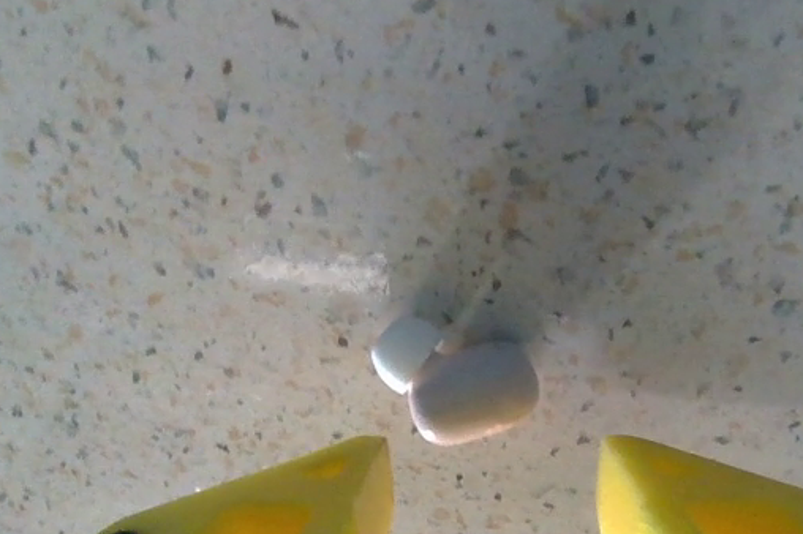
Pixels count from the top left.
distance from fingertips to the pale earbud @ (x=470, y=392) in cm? 1.2 centimetres
